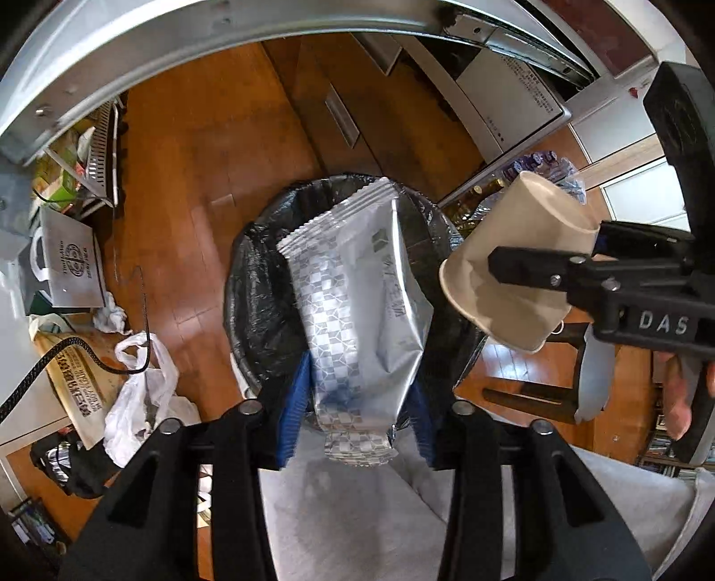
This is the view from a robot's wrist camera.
How far off is the foil wrapper at (358, 291) from the spot at (269, 366)? ~0.182 metres.
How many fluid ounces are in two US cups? There are 16 US fluid ounces in two US cups.
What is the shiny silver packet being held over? a bin with a black liner
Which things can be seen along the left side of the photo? white plastic bag, black cable, wire rack
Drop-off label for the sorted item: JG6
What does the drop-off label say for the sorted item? The drop-off label says JG6.
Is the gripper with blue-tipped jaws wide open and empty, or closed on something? It is closed on something it is holding.
